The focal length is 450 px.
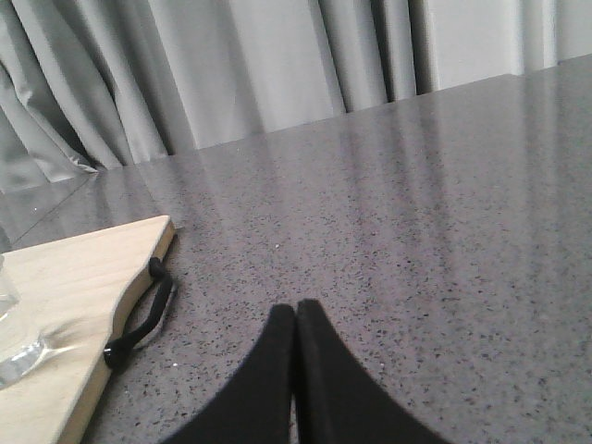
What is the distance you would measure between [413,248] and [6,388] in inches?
9.87

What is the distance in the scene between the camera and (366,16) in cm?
66.9

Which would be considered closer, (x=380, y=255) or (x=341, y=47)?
(x=380, y=255)

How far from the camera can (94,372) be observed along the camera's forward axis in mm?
242

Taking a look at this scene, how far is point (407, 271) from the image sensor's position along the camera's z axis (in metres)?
0.284

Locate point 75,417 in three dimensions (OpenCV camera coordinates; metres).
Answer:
(-0.105, 0.097, 0.215)

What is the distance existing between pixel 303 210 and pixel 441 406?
9.45 inches

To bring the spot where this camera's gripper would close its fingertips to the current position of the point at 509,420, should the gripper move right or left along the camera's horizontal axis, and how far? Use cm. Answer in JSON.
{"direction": "right", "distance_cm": 8.1}

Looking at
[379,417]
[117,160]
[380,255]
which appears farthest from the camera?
[117,160]

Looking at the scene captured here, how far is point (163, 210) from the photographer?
0.501 m

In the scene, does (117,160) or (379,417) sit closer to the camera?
(379,417)

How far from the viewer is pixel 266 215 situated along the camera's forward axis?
1.374ft

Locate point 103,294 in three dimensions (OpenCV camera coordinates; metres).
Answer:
(-0.135, 0.057, 0.314)

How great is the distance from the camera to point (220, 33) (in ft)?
2.234

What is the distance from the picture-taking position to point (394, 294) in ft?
0.876

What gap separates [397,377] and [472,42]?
0.607 meters

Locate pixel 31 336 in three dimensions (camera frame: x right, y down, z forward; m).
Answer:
(-0.166, 0.077, 0.284)

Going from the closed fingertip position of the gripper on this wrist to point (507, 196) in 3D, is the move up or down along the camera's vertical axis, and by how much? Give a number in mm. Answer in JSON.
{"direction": "up", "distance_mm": 43}

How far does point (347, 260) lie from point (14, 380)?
20.7 cm

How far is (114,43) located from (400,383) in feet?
2.112

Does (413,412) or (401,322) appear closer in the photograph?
(413,412)

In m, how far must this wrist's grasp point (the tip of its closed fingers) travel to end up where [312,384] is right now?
0.039

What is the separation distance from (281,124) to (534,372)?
0.595 metres

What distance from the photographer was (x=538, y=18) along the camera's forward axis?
654 mm

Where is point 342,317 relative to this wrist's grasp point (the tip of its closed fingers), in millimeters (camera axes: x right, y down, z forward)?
(24, 29, 142)

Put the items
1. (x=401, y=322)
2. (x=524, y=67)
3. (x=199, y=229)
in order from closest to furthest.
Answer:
(x=401, y=322) < (x=199, y=229) < (x=524, y=67)

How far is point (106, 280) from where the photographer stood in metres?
0.332
